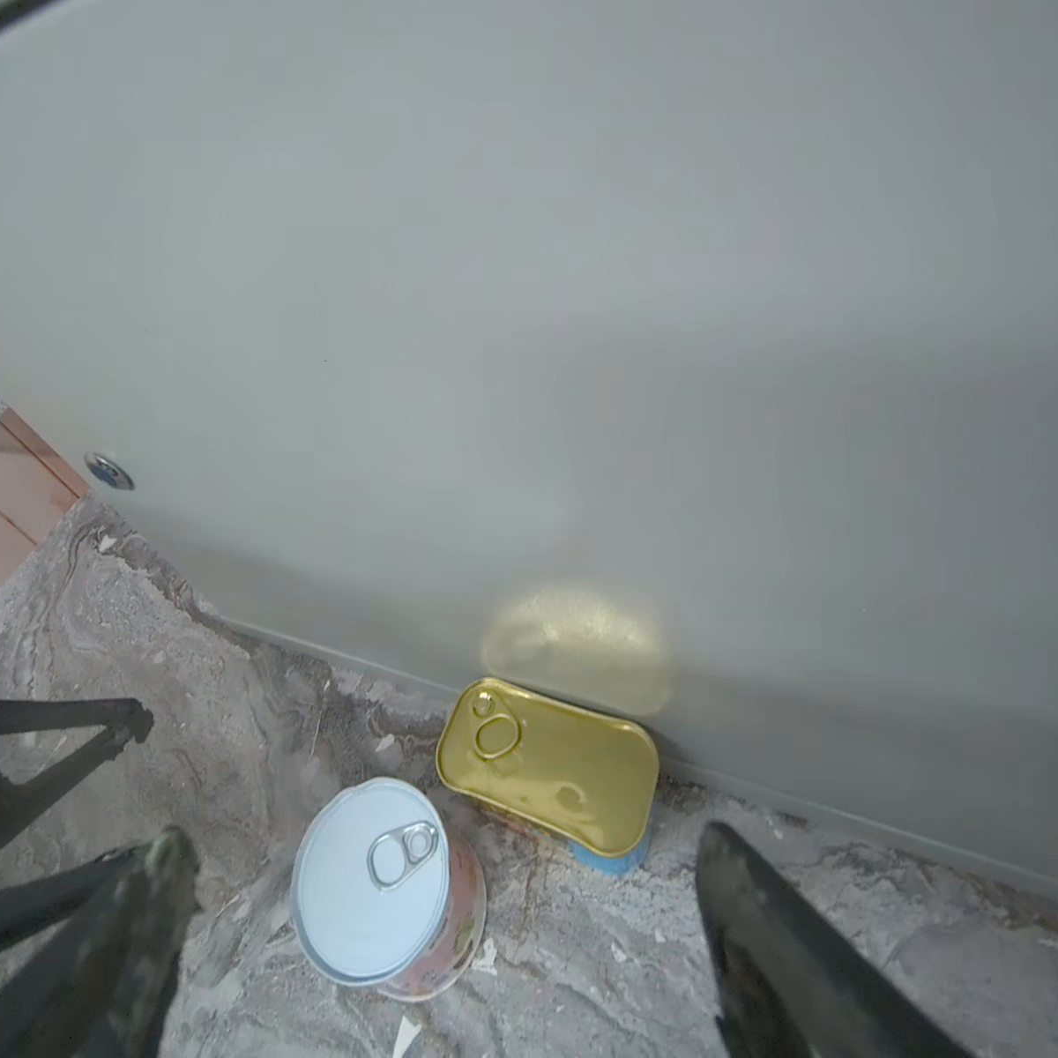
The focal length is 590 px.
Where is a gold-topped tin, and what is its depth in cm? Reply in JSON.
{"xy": [552, 765], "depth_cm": 27.2}
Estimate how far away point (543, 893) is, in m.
0.285
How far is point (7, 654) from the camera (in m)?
0.528
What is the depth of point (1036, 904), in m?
0.231
